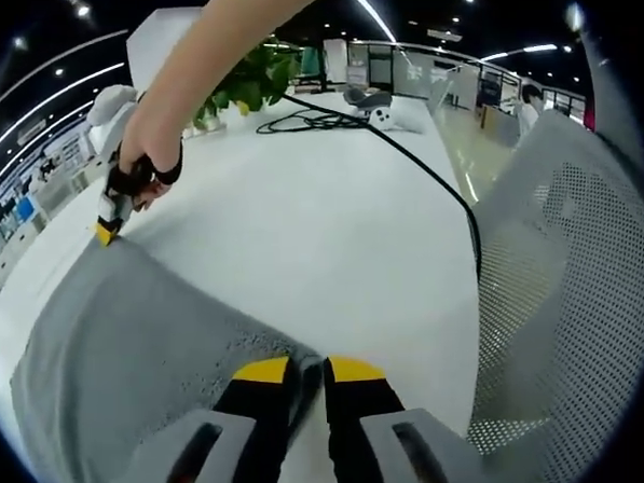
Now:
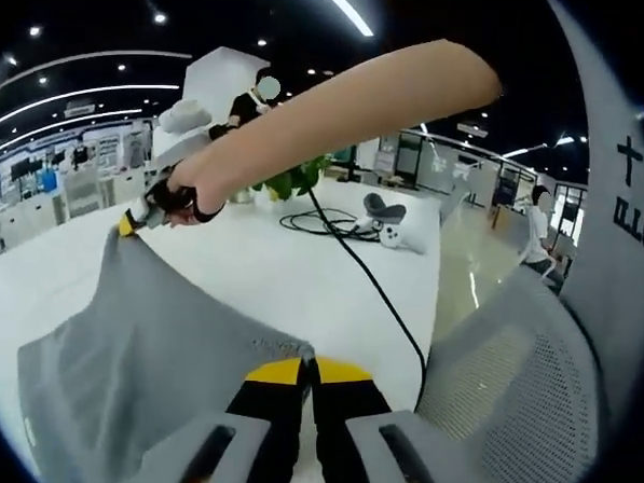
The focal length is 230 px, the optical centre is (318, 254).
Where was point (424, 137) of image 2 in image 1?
[394, 46]
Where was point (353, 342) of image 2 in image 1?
[375, 219]
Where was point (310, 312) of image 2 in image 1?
[310, 196]
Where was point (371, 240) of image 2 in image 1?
[361, 126]
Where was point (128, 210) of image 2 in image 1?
moved
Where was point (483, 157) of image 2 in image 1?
[461, 61]
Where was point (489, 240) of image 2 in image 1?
[479, 140]
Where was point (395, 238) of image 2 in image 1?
[387, 120]
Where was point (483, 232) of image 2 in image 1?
[472, 132]
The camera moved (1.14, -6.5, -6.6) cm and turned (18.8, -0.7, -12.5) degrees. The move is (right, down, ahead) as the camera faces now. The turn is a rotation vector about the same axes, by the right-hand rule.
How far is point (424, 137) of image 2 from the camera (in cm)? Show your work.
Match in image 1: (394, 46)
Lens distortion: too large to triangulate
Depth by eye ≈ 462.8 cm
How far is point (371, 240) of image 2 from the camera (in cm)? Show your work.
Match in image 1: (361, 126)
Lens distortion: too large to triangulate
Depth by eye ≈ 62.5 cm
